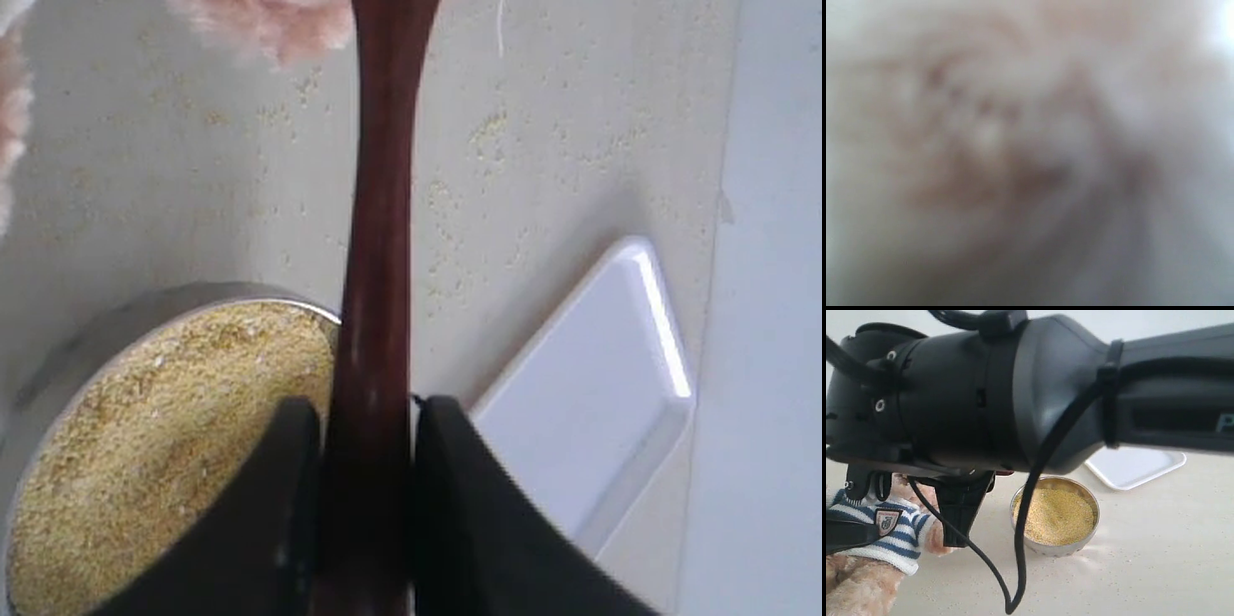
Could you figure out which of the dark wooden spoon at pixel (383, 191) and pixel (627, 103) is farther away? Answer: pixel (627, 103)
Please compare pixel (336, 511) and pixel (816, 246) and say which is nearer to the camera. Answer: pixel (336, 511)
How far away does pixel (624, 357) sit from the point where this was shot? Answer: 53.8 centimetres
